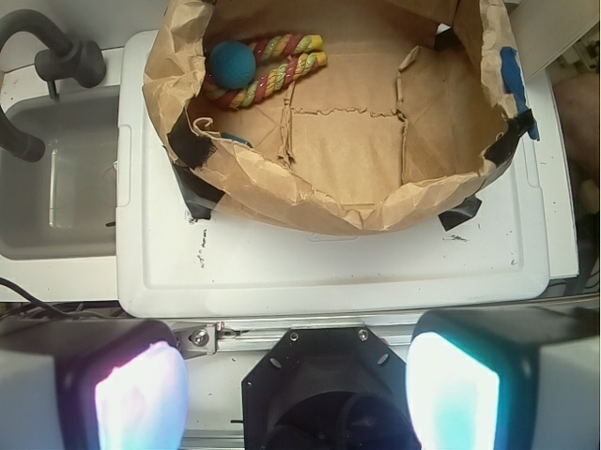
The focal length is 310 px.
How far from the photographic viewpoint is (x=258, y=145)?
0.305 metres

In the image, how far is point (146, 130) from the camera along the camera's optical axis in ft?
1.032

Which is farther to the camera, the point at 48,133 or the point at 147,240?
the point at 48,133

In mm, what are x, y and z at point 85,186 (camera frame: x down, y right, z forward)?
(-55, -253, 377)

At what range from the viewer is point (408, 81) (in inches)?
11.89

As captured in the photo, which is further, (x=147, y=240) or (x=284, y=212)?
(x=147, y=240)

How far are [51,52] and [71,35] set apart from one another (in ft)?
0.095

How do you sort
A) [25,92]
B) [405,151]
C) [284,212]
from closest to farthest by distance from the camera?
[284,212] → [405,151] → [25,92]

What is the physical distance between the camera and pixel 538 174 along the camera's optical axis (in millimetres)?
291

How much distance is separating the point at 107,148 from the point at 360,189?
1.031ft

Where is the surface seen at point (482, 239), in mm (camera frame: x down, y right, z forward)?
(9, 187, 288)

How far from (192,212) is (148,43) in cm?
19.5

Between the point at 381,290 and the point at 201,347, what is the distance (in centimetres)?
17.8

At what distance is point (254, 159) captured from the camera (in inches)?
6.85

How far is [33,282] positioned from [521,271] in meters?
0.498

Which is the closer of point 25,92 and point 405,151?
point 405,151

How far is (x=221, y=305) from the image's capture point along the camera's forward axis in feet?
0.969

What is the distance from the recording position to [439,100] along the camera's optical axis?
0.995 ft

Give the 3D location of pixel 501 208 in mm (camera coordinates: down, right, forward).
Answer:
(-21, 209, 290)

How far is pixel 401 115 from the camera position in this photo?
0.977 feet

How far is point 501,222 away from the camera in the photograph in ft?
0.946

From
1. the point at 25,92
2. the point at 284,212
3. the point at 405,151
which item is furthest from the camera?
the point at 25,92

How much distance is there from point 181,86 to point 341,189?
167 millimetres
